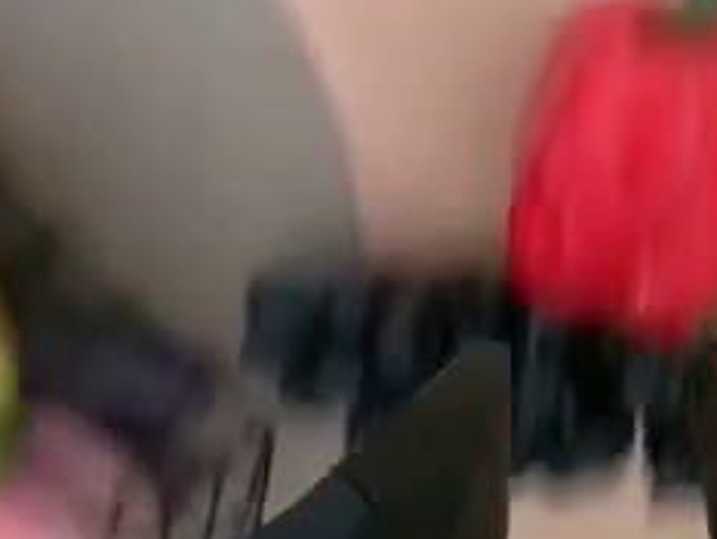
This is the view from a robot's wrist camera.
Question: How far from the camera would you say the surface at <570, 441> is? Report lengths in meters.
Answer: 0.26 m

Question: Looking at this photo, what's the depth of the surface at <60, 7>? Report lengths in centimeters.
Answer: 29 cm

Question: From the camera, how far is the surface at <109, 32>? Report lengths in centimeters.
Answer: 29 cm

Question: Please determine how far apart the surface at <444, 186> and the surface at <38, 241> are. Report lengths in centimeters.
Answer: 12 cm

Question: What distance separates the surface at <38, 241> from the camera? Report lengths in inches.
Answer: 12 in

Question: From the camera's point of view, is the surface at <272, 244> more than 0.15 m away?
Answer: yep

